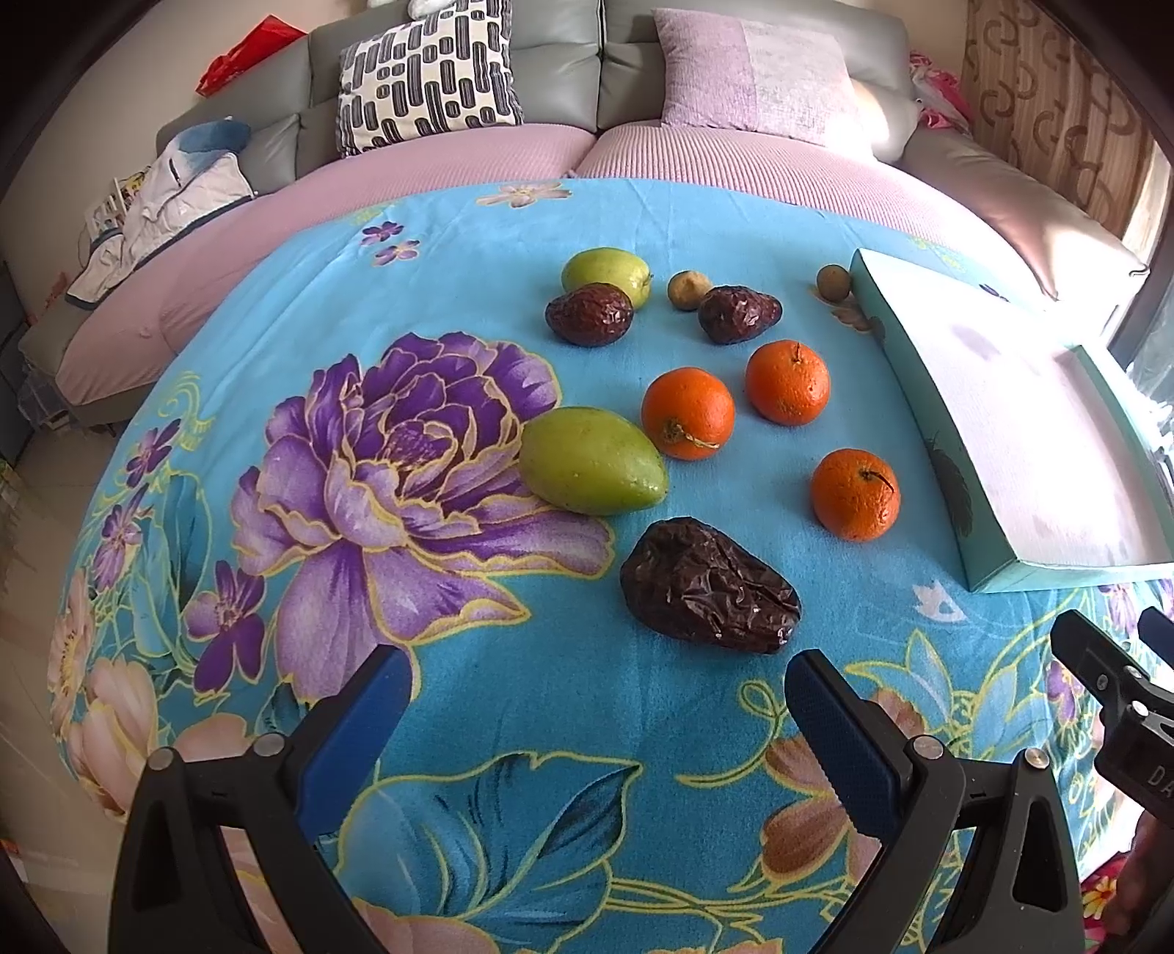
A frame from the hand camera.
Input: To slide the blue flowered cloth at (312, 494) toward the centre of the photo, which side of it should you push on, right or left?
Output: left
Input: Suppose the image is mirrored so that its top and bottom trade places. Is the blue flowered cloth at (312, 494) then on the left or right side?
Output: left
